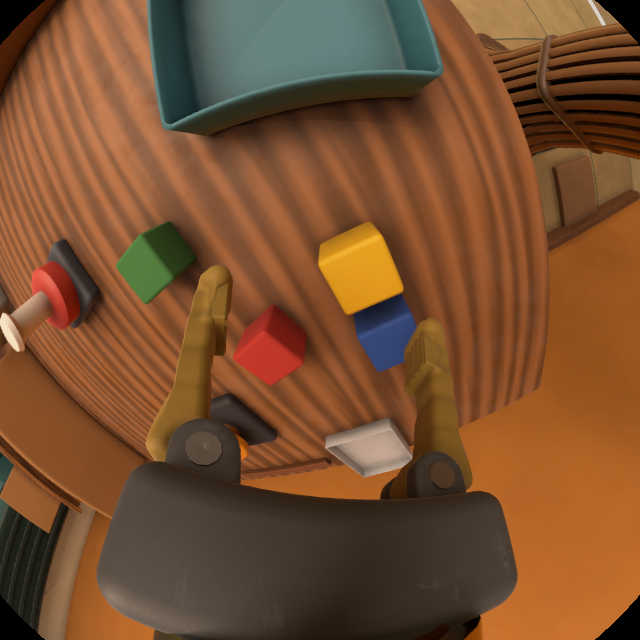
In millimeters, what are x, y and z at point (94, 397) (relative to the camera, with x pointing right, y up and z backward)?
(-495, -170, -384)

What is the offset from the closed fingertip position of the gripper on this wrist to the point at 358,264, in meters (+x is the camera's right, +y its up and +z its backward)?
(0.023, 0.035, -0.036)

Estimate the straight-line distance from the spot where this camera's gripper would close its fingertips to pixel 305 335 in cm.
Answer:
12.4

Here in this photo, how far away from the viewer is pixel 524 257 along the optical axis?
0.21 m

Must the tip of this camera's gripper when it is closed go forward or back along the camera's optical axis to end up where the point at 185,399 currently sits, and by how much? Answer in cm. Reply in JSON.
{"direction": "back", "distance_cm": 7.5}

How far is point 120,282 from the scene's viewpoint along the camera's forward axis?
9.26 inches

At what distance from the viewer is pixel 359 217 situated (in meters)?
0.20

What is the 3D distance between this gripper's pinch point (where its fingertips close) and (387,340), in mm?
92

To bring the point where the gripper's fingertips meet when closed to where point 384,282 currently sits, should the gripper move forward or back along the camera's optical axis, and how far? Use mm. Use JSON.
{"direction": "forward", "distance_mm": 43}

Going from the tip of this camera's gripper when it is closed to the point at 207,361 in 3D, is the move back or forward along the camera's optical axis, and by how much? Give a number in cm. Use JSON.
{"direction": "back", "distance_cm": 5.9}

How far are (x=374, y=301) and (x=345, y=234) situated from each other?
0.06 metres

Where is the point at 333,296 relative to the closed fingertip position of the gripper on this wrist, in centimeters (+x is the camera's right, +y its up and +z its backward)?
(1.0, 1.9, -10.7)

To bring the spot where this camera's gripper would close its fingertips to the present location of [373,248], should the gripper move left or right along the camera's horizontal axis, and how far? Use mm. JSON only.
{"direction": "right", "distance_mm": 33}

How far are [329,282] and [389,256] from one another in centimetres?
4.7

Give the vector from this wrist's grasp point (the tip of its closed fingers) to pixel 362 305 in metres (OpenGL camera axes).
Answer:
(0.029, 0.007, -0.054)

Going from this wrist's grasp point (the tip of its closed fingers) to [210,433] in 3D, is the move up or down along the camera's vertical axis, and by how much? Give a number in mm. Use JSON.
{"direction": "down", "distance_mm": 31}

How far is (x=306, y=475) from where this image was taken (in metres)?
0.71

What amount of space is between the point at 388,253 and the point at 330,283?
4.6 centimetres

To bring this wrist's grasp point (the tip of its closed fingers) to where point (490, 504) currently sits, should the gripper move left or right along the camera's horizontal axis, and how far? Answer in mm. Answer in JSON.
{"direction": "right", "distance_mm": 37}

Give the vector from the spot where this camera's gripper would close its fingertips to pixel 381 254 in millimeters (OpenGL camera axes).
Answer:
(39, 41, -31)
